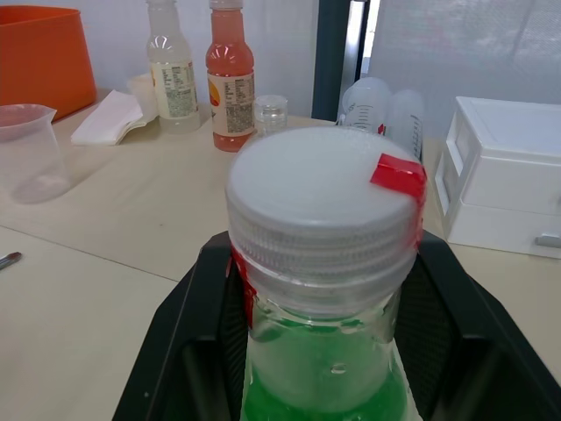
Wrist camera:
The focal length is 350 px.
1. Any idea how wide the cap at (326,210) is?
3.4 centimeters.
2. depth of the cap at (326,210)
5.6 centimeters.
